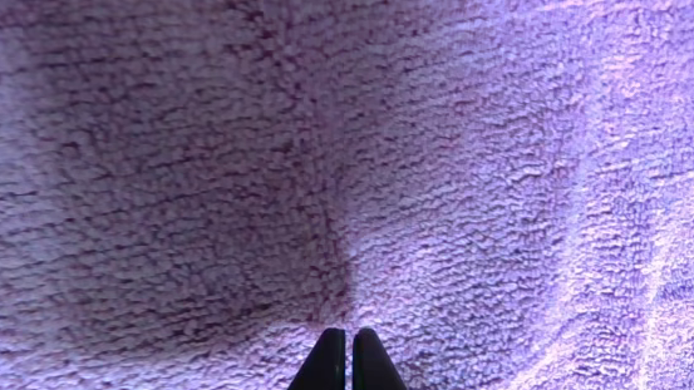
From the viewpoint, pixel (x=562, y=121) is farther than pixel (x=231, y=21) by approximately 2.6 cm.
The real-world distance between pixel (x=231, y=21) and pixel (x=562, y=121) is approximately 8.3 cm.
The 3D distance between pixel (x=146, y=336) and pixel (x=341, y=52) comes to 7.5 cm.
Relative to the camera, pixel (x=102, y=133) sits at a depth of 7.7 cm.
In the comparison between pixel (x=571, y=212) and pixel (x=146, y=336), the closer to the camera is pixel (x=146, y=336).
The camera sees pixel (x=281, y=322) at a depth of 9.8 cm.
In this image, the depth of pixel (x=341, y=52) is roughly 8.5 cm.
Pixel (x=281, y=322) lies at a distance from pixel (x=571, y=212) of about 8.4 cm.
